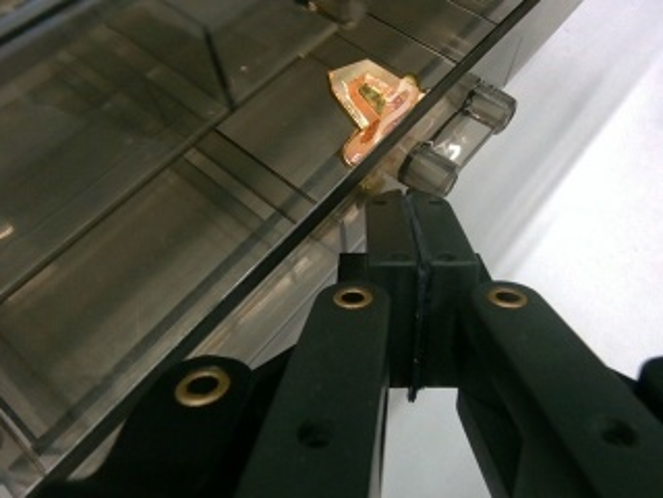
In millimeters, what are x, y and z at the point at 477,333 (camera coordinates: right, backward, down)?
(24, -71, 14)

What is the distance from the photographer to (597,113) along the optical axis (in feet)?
0.57

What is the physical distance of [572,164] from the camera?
16.3 cm

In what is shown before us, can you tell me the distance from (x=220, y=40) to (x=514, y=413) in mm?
73

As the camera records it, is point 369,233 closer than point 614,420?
No

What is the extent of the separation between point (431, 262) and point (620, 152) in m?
0.13

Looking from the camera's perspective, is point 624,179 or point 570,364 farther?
point 624,179

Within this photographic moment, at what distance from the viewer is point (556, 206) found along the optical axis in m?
0.15

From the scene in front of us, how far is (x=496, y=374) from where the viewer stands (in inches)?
2.52

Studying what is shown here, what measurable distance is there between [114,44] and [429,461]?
12.0cm

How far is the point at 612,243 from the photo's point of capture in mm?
148

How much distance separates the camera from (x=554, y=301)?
0.14 metres

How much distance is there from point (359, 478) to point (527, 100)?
174 millimetres

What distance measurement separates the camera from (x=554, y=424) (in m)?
0.05

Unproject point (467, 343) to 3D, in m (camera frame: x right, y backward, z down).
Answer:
(0.024, -0.078, 0.017)

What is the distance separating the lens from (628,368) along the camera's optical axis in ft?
0.43
